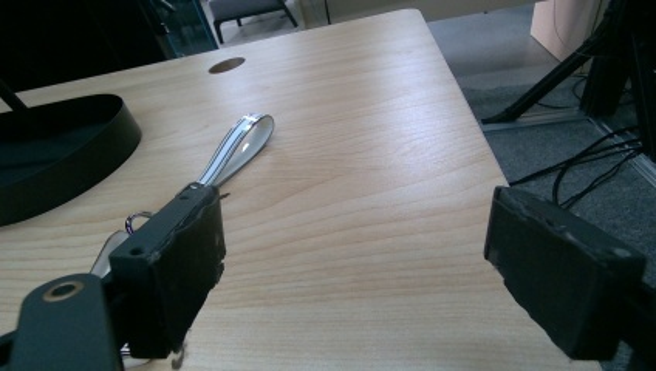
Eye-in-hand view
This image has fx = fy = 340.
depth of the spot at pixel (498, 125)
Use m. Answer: 1.35
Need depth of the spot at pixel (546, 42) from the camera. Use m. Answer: 1.69
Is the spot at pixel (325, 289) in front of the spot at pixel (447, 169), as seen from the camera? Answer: Yes.
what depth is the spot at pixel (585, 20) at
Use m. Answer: 1.35
